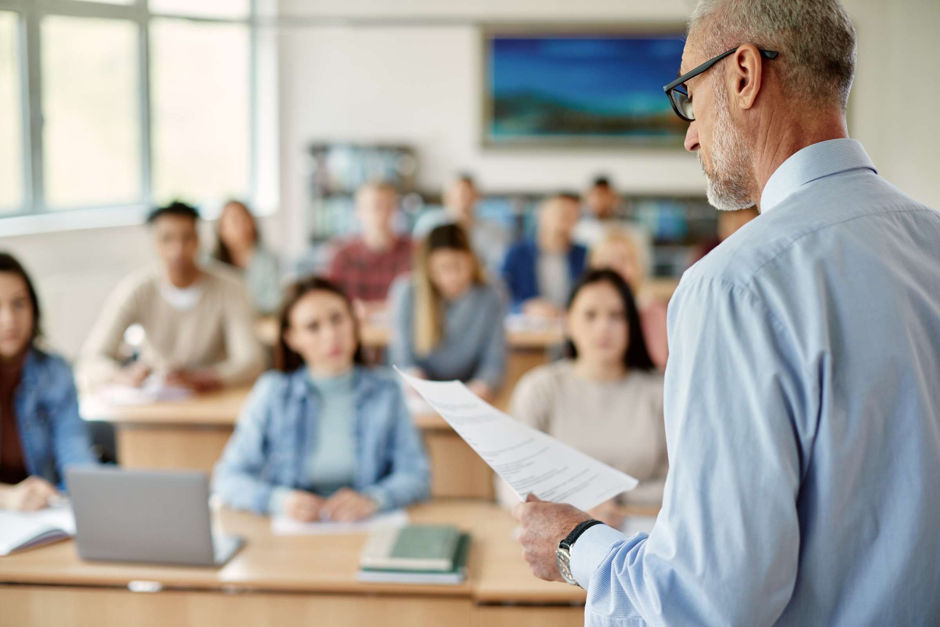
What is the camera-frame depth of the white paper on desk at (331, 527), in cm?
227.7
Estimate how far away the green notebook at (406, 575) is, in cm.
194.4
